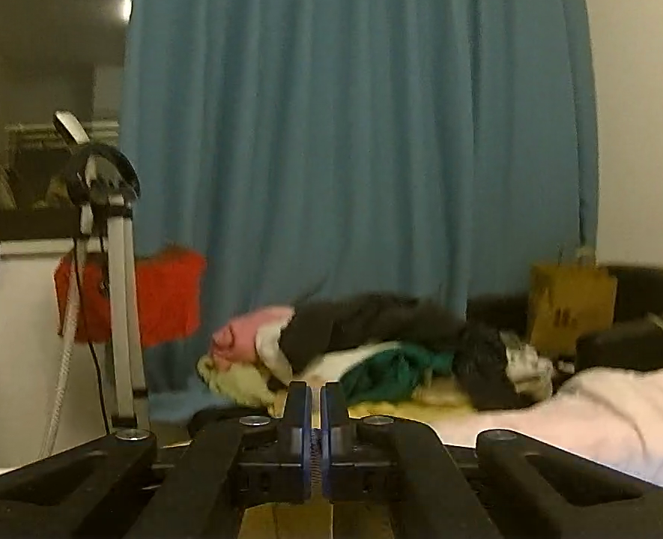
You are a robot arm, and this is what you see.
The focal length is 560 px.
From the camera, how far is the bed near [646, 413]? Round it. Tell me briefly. The range from the camera to the bed near [646, 413] is 0.7 m.
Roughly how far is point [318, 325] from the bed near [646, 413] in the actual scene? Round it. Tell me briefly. A string stretched from point [318, 325] to the bed near [646, 413] would measure 0.8 m.
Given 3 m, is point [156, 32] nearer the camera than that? Yes
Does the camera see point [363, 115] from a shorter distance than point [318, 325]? No
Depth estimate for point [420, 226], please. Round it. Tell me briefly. Seen from the camera, point [420, 226] lies at a depth of 1.7 m.
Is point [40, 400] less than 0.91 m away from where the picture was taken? No
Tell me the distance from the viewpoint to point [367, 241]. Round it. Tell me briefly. Point [367, 241] sits 1.7 m from the camera.
